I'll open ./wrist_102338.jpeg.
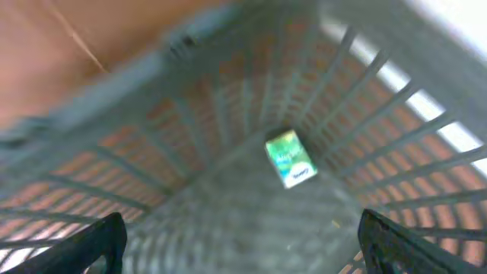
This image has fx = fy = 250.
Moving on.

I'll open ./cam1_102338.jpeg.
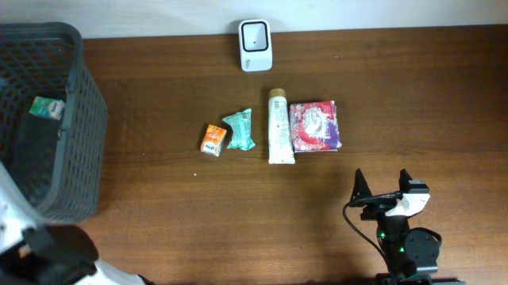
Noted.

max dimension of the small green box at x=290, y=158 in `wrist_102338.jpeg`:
7.7 cm
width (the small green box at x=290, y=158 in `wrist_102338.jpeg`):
5.3 cm
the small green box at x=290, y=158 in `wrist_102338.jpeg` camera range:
36.6 cm
